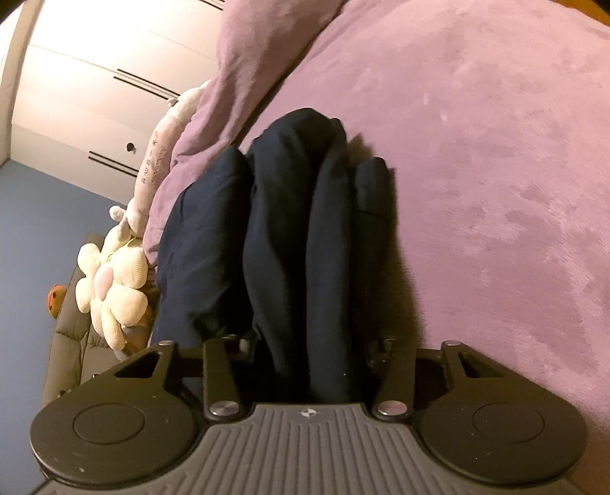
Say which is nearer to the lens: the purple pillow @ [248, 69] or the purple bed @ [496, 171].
the purple bed
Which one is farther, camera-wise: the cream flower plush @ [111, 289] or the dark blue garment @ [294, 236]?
the cream flower plush
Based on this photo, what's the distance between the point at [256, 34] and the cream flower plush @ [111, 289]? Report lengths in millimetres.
971 millimeters
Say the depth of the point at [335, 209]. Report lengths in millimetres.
134 millimeters
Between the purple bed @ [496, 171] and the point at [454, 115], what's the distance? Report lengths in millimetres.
59 millimeters
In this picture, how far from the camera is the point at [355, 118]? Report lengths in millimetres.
248 millimeters
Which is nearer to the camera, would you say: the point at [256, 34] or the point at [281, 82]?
the point at [256, 34]
